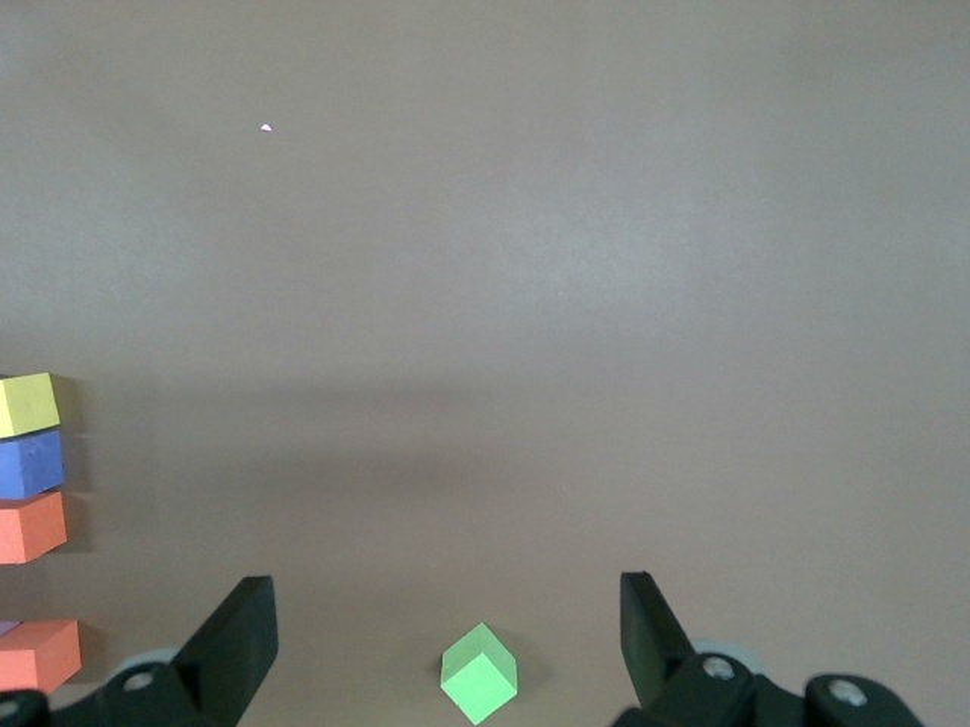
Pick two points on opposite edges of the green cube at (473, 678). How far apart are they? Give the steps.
Real span ~ 7.8 cm
Edge pixels: (452, 697), (507, 650)
Span in the image = sqrt((507 - 452)**2 + (697 - 650)**2) = 72 px
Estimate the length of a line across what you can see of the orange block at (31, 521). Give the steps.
Real span ~ 6.4 cm
Edge pixels: (30, 498), (34, 557)
Span in the image = sqrt((34 - 30)**2 + (557 - 498)**2) = 59 px
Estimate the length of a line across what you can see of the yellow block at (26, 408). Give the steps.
Real span ~ 6.1 cm
Edge pixels: (21, 375), (30, 432)
Span in the image = sqrt((30 - 21)**2 + (432 - 375)**2) = 58 px
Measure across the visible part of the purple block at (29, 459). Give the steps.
Real span ~ 6.5 cm
Edge pixels: (27, 434), (33, 495)
Span in the image = sqrt((33 - 27)**2 + (495 - 434)**2) = 61 px
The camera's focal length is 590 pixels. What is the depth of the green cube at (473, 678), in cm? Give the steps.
Distance = focal length * real span / span in the image = 590 * 7.8 / 72 = 63.9 cm
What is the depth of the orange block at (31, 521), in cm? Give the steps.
Distance = focal length * real span / span in the image = 590 * 6.4 / 59 = 64.0 cm
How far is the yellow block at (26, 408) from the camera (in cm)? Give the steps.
Distance = focal length * real span / span in the image = 590 * 6.1 / 58 = 62.1 cm
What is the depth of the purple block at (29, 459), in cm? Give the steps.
Distance = focal length * real span / span in the image = 590 * 6.5 / 61 = 62.9 cm
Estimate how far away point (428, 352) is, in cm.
64.3
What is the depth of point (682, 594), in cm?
66.9
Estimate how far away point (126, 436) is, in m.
0.660
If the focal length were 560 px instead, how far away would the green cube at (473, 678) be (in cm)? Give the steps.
Distance = focal length * real span / span in the image = 560 * 7.8 / 72 = 60.7 cm
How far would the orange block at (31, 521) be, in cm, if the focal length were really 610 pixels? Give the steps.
Distance = focal length * real span / span in the image = 610 * 6.4 / 59 = 66.2 cm
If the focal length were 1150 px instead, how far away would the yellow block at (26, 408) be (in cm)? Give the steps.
Distance = focal length * real span / span in the image = 1150 * 6.1 / 58 = 120.9 cm
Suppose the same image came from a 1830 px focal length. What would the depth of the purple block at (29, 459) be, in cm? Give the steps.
Distance = focal length * real span / span in the image = 1830 * 6.5 / 61 = 195.0 cm
